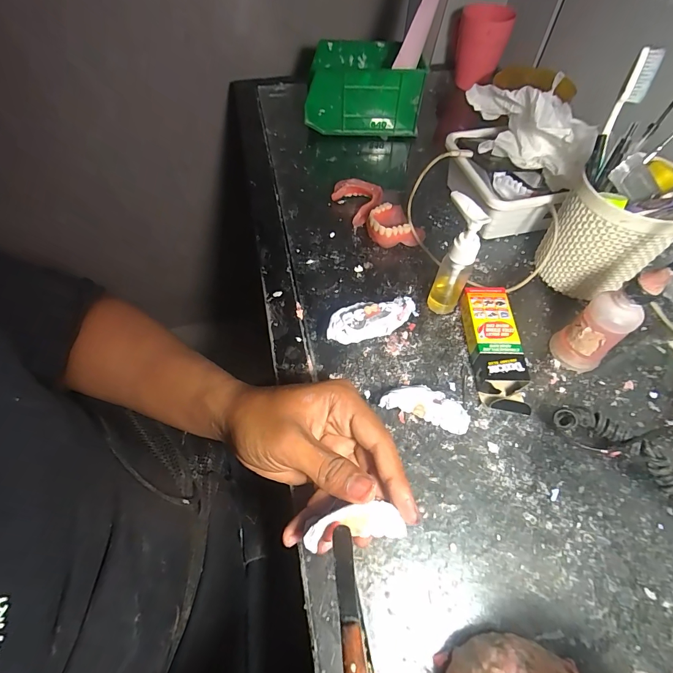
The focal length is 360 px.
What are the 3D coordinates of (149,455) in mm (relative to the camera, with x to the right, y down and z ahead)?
(-172, 109, 333)

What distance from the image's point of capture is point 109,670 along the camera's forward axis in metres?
0.221

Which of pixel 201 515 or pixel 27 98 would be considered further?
pixel 27 98

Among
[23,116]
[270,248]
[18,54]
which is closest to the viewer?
[270,248]

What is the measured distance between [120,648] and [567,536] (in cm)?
31.0

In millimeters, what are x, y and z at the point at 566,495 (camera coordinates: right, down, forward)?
(176, 122, 277)

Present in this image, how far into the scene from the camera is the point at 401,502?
8.59 inches

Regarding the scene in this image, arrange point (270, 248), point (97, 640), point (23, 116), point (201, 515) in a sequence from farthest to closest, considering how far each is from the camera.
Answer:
point (23, 116), point (270, 248), point (201, 515), point (97, 640)

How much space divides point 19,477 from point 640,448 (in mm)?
431

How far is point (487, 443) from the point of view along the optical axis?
298mm

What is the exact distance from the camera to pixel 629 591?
0.245 metres

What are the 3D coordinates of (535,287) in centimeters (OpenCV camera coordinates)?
(21.5, -5.3, 38.9)

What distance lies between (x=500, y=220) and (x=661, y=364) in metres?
0.206

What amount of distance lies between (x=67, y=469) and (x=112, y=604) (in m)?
0.090

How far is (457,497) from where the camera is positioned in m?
0.277

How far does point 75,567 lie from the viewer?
0.761ft

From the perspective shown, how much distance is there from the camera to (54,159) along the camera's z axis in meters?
0.696

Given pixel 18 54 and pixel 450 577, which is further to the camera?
pixel 18 54

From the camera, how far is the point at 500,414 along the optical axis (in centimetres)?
31.2

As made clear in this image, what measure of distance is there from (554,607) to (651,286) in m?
0.231

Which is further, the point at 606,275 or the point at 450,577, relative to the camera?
the point at 606,275

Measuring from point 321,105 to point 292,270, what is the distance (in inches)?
10.71

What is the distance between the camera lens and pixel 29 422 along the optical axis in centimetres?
23.2
